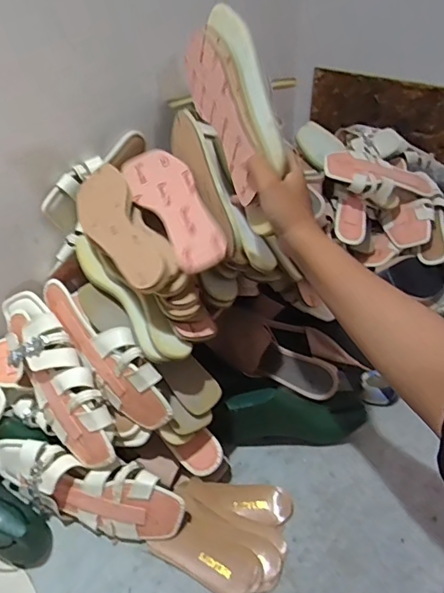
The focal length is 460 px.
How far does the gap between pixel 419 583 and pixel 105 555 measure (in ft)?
1.305

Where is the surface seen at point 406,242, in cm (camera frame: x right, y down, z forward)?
(35.8, -10.4, 88.8)

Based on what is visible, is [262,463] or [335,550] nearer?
[335,550]

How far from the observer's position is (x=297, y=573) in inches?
22.51

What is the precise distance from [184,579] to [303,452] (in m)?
0.235

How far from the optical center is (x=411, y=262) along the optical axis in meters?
0.850

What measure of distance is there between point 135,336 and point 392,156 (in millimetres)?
693

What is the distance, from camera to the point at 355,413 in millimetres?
684

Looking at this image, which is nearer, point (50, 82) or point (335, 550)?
point (335, 550)

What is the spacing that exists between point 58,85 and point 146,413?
0.478 metres

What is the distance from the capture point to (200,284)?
612 mm

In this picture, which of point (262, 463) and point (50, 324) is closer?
point (50, 324)

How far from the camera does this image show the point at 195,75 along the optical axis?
561mm

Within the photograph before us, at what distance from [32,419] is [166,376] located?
0.688 ft

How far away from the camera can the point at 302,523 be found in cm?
61.5

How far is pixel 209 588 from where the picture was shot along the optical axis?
1.849 ft

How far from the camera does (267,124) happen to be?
46.7 centimetres

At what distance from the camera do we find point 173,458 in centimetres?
65.3

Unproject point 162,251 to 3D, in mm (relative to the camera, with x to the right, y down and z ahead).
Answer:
(-70, -53, 557)

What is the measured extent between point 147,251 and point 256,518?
1.251 feet

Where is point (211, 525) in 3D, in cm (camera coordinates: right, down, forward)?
(-1.3, 30.4, 61.1)
